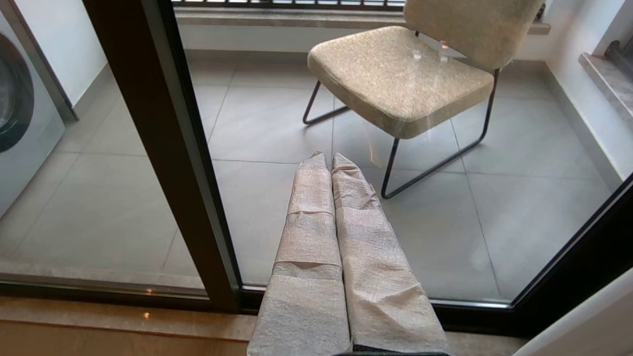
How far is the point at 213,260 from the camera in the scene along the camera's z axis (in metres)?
0.991

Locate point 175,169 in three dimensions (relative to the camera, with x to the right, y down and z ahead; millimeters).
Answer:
(-274, -16, 735)

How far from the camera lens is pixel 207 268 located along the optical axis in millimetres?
1031

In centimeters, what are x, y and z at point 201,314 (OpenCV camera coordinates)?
(-38.1, 45.7, 123.4)

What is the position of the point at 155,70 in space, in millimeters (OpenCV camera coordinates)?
(-245, -163, 573)

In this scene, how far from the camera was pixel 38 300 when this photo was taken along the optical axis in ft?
4.058

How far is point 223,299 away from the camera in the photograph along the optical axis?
3.832 ft

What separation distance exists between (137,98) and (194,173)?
18.7 centimetres

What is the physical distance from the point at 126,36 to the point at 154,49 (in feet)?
0.134

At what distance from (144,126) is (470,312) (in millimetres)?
1066

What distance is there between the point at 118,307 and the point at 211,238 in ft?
1.959

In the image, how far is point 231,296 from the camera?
115.2 cm

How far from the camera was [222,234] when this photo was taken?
0.968 metres

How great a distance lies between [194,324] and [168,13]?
38.89 inches

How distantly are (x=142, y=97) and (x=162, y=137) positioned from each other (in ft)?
0.286

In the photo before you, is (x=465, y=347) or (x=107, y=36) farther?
(x=465, y=347)

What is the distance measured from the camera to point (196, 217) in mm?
852

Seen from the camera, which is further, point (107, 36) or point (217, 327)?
point (217, 327)

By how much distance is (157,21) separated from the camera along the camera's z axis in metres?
0.546

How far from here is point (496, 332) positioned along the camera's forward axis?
1.197 metres
